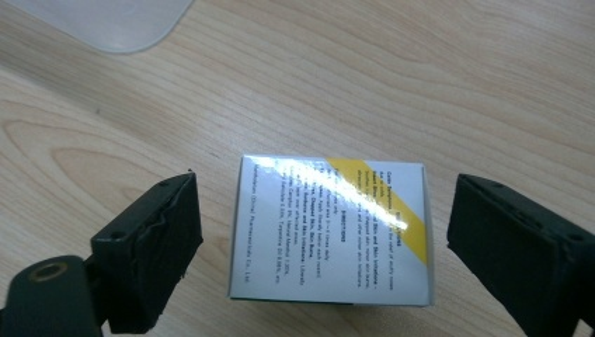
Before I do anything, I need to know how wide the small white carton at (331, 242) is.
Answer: 59 mm
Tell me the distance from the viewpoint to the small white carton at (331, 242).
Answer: 90 mm
